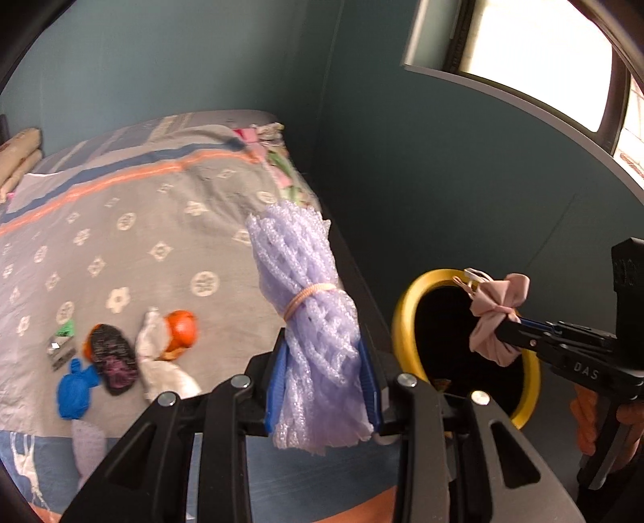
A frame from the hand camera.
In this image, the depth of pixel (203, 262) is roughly 37.5 centimeters.
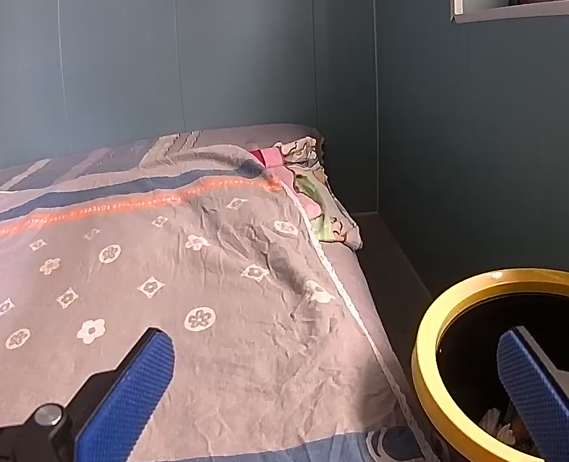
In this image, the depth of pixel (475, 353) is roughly 39.0 centimeters.
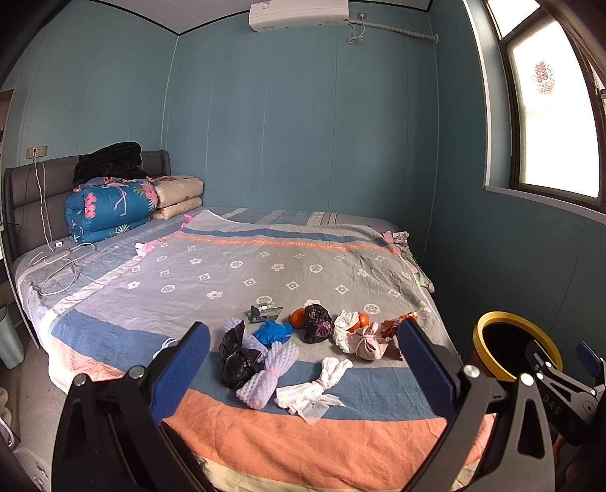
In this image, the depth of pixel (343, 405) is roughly 31.1 centimeters.
